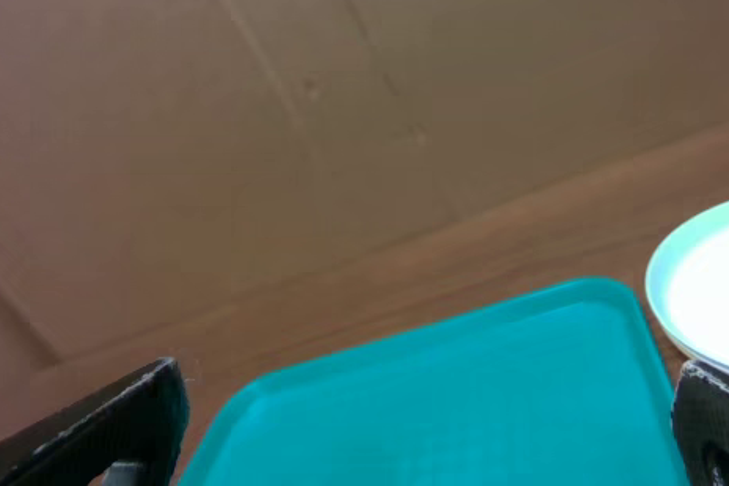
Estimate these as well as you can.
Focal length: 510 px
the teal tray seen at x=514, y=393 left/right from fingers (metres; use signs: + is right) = 0.062
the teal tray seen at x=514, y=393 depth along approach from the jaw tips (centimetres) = 20.9
